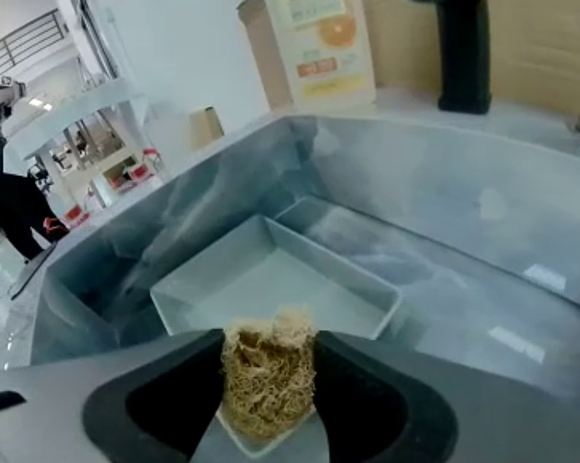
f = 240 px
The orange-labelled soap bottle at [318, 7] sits 0.180 metres from the camera.
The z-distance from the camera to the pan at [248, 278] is 0.276 metres.
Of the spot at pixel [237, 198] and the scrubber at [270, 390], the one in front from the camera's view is the scrubber at [270, 390].
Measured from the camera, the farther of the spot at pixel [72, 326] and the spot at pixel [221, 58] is the spot at pixel [221, 58].
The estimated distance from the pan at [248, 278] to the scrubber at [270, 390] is 0.191 metres.
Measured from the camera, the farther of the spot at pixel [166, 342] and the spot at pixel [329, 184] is the spot at pixel [329, 184].
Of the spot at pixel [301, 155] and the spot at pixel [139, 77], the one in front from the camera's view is the spot at pixel [301, 155].
